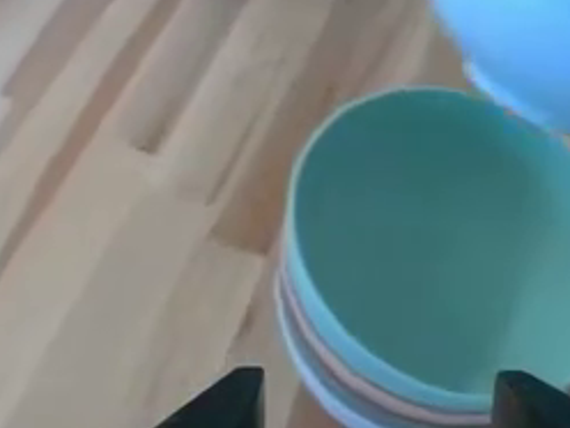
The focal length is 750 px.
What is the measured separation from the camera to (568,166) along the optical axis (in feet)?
1.108

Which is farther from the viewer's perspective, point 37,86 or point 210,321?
point 37,86

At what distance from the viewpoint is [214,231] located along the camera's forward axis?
45.6cm

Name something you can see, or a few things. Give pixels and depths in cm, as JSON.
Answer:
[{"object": "mint green bowl", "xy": [456, 247], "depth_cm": 35.5}]

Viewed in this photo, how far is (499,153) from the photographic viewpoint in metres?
0.352

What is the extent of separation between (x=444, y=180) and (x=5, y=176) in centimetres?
26.9

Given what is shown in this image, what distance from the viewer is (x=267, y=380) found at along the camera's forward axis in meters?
0.402

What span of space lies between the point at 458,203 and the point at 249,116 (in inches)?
7.70

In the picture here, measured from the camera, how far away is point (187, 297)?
16.84 inches

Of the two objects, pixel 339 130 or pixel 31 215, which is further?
pixel 31 215

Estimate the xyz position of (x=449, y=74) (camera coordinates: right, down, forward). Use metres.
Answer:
(0.121, -0.101, 0.552)

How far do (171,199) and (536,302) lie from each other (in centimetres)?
23.2

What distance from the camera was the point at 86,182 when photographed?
1.534 feet

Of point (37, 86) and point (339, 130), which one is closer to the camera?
point (339, 130)

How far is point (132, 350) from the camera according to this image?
406 mm

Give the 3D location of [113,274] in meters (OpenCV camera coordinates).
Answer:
(-0.098, 0.036, 0.433)

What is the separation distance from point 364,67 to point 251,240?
0.172m

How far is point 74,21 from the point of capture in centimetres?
54.7
